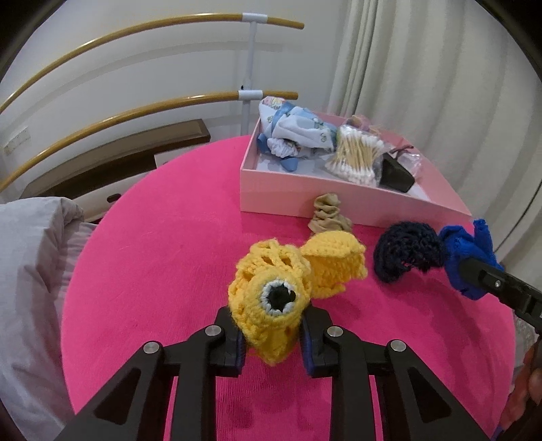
| further back: the cotton swab pack at (357, 155) or the pink tabletop at (163, 265) | The cotton swab pack. |
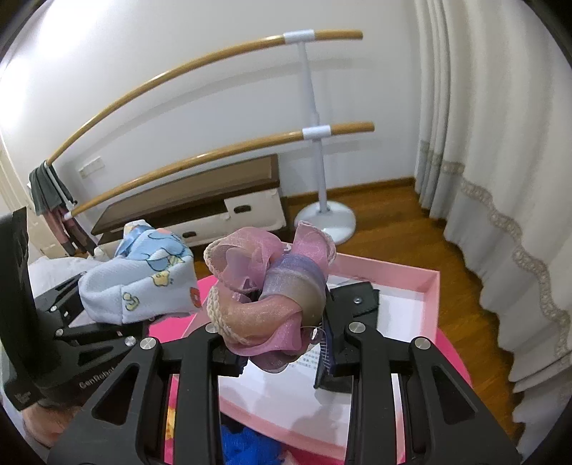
| further back: the freestanding ballet barre at (315, 129) or the low TV cabinet at (200, 207) | The low TV cabinet. |
